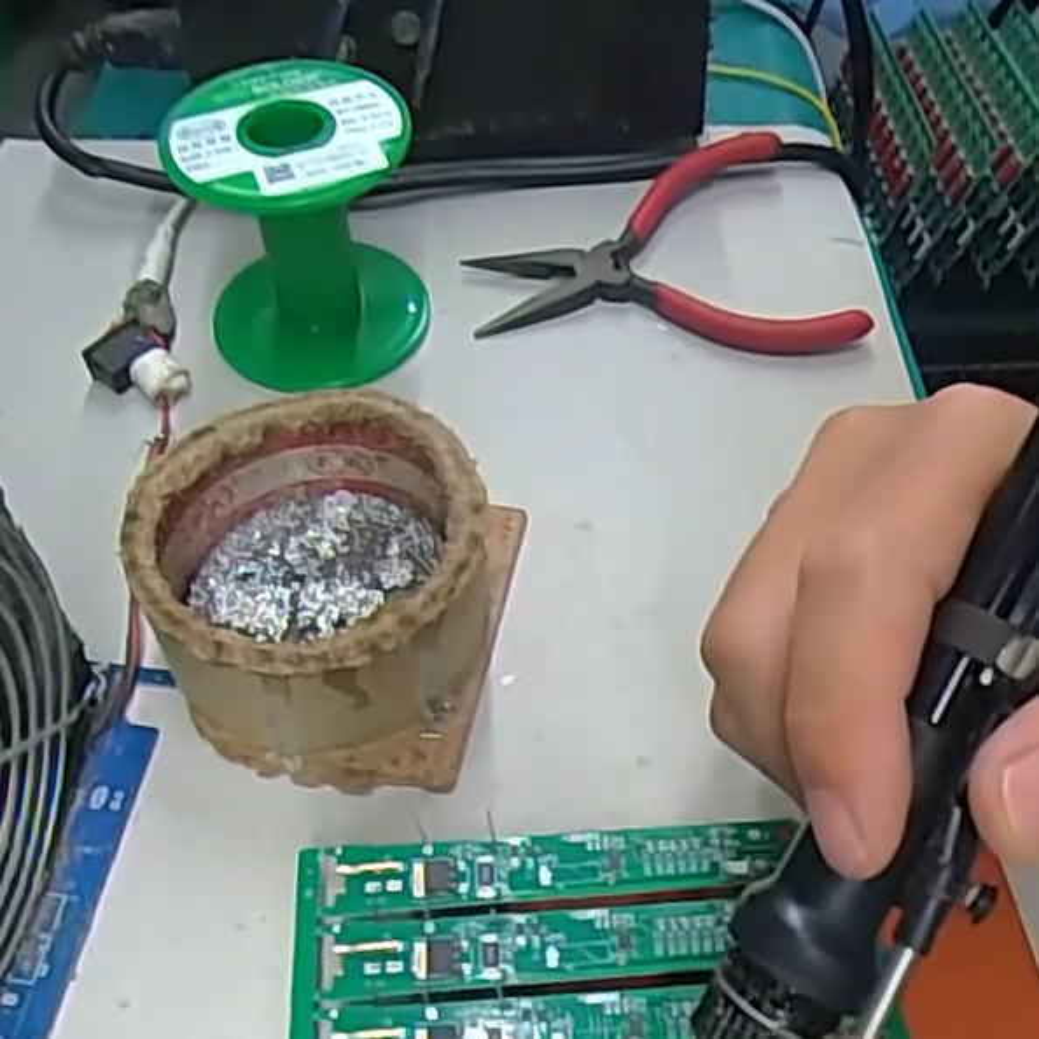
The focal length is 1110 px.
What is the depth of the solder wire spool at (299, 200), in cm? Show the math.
Edges: (293, 59), (293, 391)
Actual span ≈ 10.1 cm
Apparent span = 391 - 59 = 332 px
Distance = focal length · actual span / apparent span = 1110 · 10.1 / 332 = 33.8 cm
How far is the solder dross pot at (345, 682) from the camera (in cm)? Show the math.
Edges: (120, 545), (522, 545)
Actual span ≈ 10.0 cm
Apparent span = 522 - 120 = 402 px
Distance = focal length · actual span / apparent span = 1110 · 10.0 / 402 = 27.6 cm
